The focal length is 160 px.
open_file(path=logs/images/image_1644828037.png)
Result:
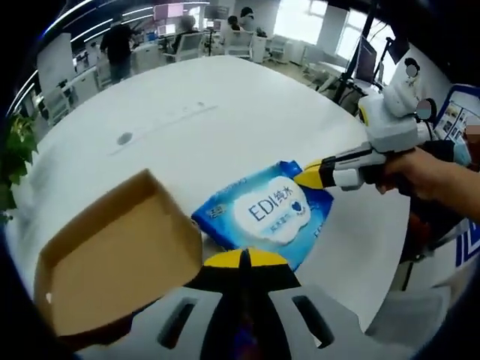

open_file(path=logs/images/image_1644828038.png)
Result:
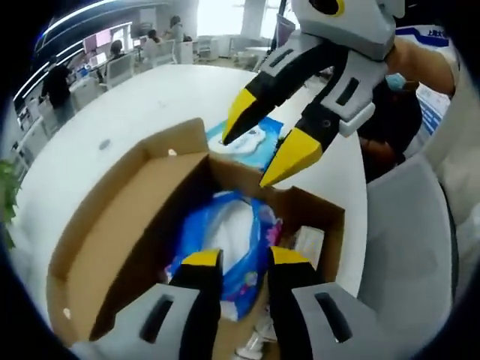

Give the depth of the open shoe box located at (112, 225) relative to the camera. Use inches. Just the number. 5.1
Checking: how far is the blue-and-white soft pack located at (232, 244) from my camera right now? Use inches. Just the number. 5.8
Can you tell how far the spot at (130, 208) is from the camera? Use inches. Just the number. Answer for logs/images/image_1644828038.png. 5.4
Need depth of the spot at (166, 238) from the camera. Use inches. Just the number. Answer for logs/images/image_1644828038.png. 5.2
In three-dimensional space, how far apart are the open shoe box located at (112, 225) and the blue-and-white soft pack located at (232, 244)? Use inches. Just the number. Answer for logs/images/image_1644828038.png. 5.6
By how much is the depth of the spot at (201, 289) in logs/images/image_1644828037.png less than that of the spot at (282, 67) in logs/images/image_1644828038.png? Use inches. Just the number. 1.7
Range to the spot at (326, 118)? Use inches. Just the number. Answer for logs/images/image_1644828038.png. 3.2
